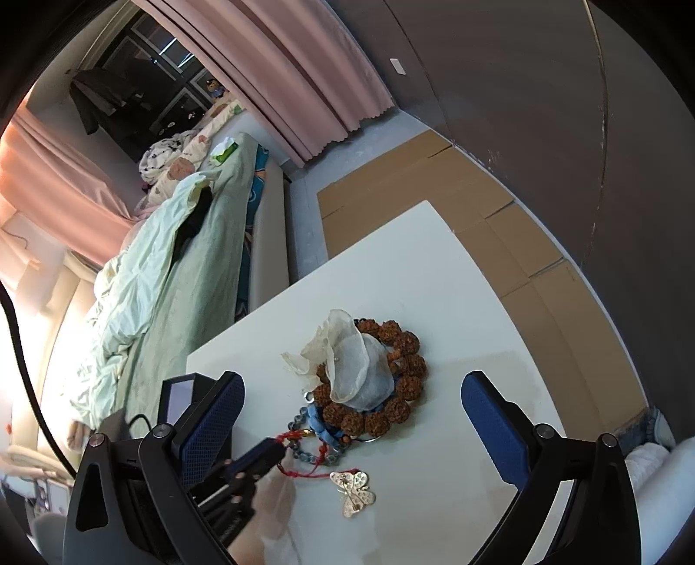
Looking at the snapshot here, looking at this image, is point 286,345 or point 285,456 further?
point 286,345

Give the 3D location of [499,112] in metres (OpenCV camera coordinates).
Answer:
(0.379, -0.477, 0.479)

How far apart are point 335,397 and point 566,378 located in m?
0.558

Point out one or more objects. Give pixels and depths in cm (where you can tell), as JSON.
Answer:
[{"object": "pouch", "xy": [352, 370], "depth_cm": 18.9}, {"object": "butterfly pendant", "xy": [353, 493], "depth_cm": 17.0}, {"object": "bead bracelet", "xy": [404, 348]}]

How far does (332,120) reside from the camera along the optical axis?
1.267 m

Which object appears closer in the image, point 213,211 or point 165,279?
point 165,279

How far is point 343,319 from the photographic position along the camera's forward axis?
20.5cm

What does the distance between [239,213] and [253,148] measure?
2.164 ft

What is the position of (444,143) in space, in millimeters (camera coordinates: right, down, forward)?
(411, -688, 983)

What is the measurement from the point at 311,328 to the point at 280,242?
30.75 inches

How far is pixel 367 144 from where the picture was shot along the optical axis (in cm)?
130.5

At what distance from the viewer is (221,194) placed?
78.4cm

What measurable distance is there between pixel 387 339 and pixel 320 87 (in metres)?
1.484

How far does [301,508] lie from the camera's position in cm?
18.5

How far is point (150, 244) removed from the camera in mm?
990

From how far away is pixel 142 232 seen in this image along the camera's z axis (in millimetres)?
1016

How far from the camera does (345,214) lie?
42.82 inches

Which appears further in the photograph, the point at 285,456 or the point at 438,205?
the point at 438,205
